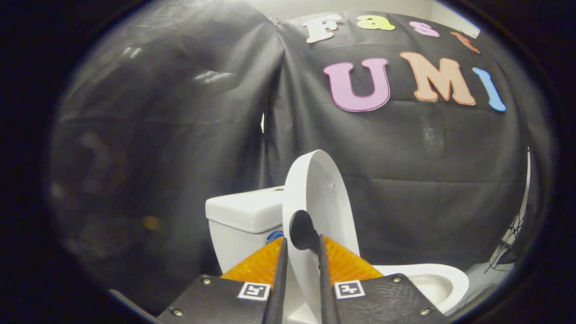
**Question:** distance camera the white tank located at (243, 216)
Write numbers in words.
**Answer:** nineteen centimetres

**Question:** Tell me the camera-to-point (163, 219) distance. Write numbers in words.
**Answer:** thirty-eight centimetres

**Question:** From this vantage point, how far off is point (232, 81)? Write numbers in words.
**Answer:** sixty centimetres

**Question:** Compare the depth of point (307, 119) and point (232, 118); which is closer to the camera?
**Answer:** point (232, 118)

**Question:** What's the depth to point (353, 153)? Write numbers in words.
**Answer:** seventy centimetres

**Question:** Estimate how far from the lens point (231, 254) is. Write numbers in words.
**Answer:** twenty centimetres

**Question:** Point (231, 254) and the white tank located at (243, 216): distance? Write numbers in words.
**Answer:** nine centimetres

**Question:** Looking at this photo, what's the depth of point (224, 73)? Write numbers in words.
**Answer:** fifty-nine centimetres

